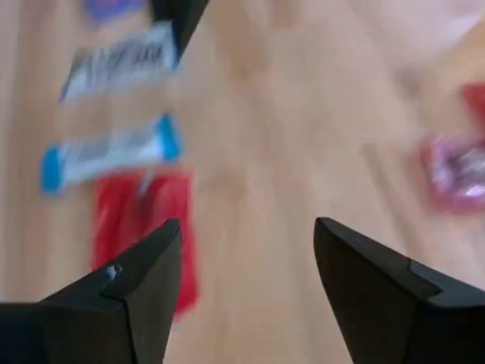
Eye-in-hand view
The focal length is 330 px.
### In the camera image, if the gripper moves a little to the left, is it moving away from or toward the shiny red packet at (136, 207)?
Toward

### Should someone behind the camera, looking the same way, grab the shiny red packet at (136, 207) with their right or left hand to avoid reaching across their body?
Left

